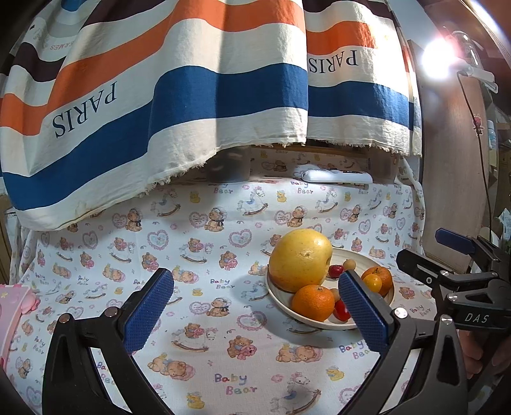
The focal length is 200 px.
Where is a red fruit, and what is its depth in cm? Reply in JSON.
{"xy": [336, 270], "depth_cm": 27.7}
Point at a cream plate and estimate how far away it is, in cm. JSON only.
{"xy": [336, 324], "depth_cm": 16.6}
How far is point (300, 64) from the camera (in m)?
0.207
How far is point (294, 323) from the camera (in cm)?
20.7
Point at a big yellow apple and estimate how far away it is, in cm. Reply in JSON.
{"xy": [300, 257], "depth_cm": 22.5}
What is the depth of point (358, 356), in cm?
14.4
